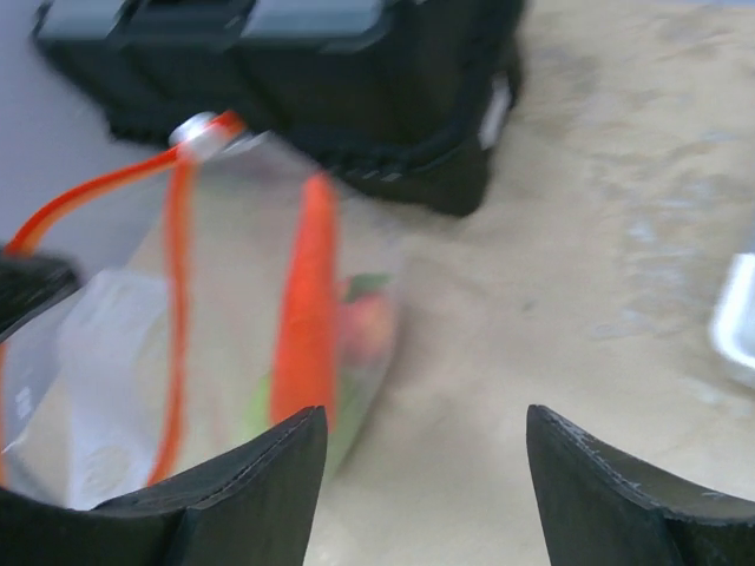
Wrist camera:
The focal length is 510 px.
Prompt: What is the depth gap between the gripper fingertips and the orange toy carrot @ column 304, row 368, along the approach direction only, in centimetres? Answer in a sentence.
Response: Along the gripper's pointing direction, the orange toy carrot @ column 304, row 368 lies ahead of the fingertips by 11.2 cm.

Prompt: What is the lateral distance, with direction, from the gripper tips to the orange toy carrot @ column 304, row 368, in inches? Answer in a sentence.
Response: For the fingers to line up with the orange toy carrot @ column 304, row 368, the hand should shift 2.8 in left.

